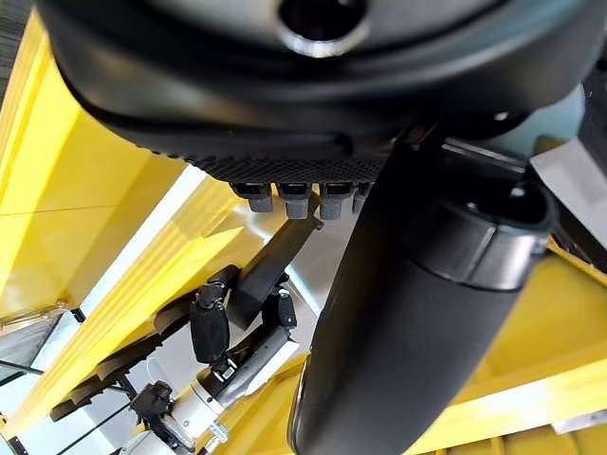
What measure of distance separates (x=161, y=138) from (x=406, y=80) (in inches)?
1.96

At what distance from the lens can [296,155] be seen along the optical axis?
0.067m

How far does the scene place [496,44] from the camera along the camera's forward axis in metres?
0.040

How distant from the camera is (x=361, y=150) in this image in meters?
0.064

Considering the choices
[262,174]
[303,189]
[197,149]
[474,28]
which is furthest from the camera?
[303,189]

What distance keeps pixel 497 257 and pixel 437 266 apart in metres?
0.010

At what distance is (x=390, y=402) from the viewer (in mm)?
73

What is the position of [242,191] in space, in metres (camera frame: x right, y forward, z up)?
(-0.034, 0.128, 0.023)

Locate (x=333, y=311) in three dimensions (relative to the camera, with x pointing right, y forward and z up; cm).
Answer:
(0.4, 7.6, -1.8)

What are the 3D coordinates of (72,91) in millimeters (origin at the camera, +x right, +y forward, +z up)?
(-48, 55, 30)

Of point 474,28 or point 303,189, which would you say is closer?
point 474,28

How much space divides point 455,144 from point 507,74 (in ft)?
0.042

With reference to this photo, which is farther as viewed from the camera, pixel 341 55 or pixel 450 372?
pixel 450 372

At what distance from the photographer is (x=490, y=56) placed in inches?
1.63

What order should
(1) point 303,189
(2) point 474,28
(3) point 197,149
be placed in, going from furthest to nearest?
(1) point 303,189 → (3) point 197,149 → (2) point 474,28

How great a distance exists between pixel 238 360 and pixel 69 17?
1.074ft

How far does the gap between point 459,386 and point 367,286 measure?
1.33 inches

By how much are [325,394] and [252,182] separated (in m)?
0.073

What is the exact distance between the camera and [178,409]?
305 mm

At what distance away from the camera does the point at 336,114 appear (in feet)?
0.172

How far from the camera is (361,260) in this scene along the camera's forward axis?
0.065 metres

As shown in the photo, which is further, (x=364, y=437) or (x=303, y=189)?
(x=303, y=189)

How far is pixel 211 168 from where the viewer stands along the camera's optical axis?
89 mm
